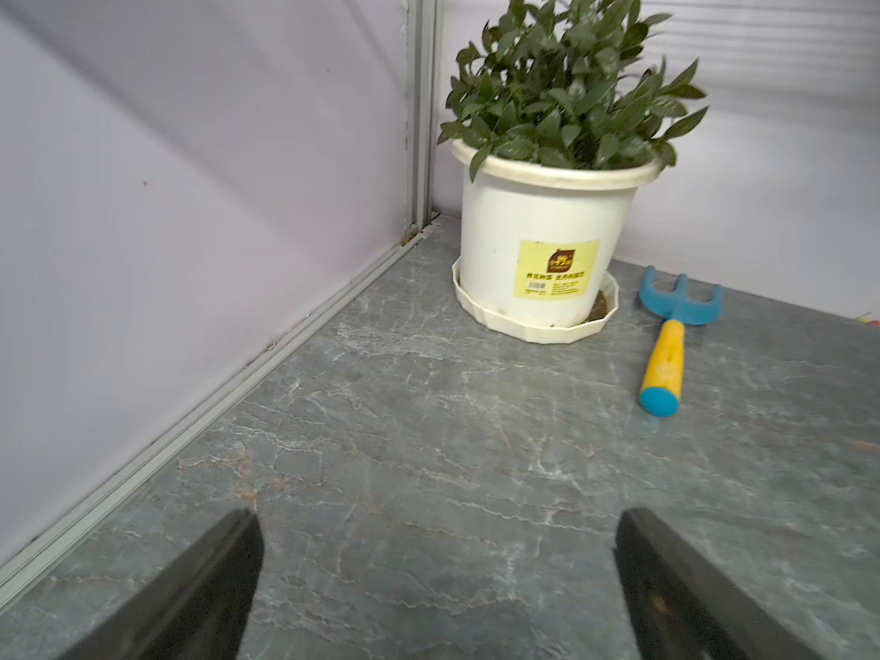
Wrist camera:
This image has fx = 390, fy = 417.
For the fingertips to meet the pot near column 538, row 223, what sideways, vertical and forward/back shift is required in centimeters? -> 8.1 centimeters right, 0.8 centimeters up, 22.7 centimeters forward
